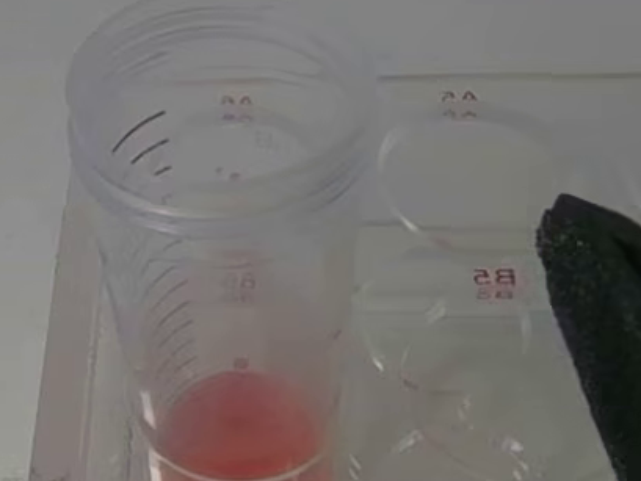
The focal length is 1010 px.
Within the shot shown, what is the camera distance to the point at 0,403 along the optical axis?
8.37 inches

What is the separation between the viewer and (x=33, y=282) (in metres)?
0.23

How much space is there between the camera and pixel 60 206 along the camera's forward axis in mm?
247

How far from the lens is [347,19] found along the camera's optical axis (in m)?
0.30

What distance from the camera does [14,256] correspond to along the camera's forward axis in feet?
0.78

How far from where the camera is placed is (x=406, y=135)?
0.27 metres

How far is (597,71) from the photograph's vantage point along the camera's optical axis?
28.8 cm

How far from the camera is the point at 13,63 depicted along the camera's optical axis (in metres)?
0.28

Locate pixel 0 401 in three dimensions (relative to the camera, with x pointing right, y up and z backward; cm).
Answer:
(-7.0, -3.5, -21.3)

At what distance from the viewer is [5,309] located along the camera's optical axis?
0.23 m
